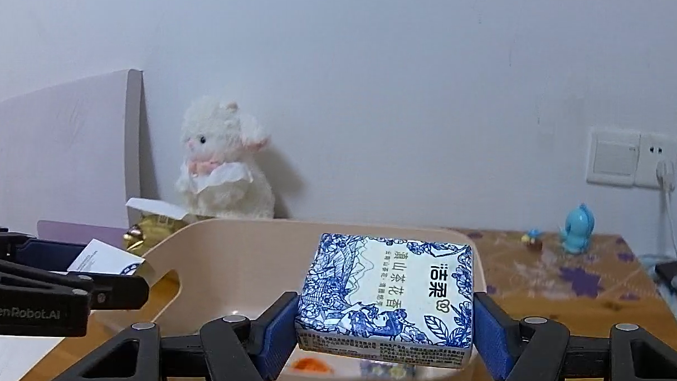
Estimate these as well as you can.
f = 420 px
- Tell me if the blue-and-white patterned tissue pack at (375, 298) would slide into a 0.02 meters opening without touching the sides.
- No.
